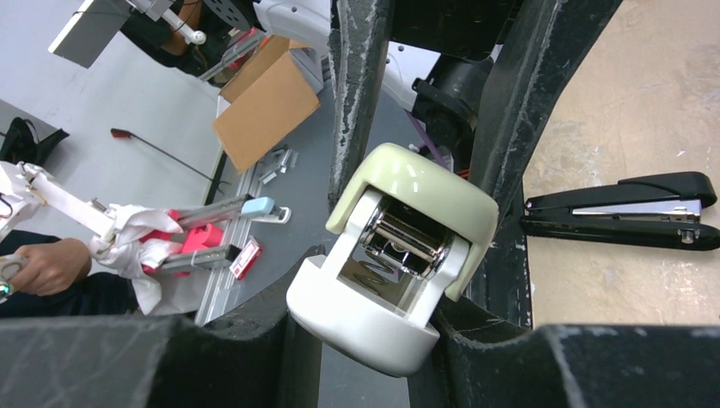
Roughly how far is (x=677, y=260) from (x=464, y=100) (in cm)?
22.8

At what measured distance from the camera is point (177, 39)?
1.468 meters

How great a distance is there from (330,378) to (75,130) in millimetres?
2459

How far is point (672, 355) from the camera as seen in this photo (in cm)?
3.1

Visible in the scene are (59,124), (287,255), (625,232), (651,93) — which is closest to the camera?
(625,232)

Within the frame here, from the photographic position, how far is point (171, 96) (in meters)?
2.670

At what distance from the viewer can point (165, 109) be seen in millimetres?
2615

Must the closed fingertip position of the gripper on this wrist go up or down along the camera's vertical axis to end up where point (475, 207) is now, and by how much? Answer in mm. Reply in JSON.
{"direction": "up", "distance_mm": 26}

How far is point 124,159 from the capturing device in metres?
2.311

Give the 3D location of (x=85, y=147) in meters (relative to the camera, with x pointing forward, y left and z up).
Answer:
(2.150, 1.661, 0.363)

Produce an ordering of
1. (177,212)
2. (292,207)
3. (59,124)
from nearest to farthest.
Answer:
(292,207) < (177,212) < (59,124)

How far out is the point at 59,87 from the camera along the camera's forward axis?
83.47 inches

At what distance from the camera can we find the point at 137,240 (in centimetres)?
79.5

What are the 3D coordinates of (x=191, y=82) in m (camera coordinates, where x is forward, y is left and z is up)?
(2.814, 1.348, 0.969)

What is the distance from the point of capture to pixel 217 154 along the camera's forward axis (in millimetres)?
2877

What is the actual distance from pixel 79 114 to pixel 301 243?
2.334 metres

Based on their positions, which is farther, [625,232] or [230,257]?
[230,257]

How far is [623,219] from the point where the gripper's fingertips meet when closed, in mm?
290

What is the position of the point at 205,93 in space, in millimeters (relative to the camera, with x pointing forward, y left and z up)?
(2884, 1273, 911)

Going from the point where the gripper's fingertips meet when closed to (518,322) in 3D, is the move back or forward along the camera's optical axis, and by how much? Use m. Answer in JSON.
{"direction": "forward", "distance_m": 0.211}

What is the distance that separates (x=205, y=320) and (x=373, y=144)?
436mm

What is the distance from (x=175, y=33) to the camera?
1.451m

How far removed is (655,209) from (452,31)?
11.34 inches

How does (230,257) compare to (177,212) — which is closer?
(230,257)

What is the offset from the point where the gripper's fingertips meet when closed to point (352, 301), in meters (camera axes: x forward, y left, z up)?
(-0.087, 0.000, 0.011)

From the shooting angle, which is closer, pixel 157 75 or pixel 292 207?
pixel 292 207

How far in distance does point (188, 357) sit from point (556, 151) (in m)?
0.451
